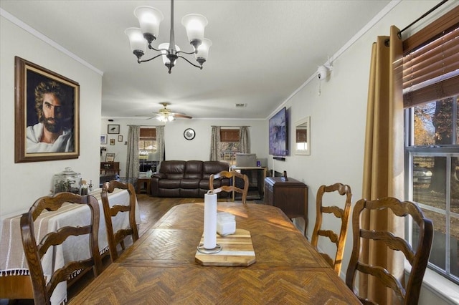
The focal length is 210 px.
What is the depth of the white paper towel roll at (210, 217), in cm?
102.6
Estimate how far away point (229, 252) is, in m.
1.021
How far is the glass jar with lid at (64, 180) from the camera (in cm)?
231.2
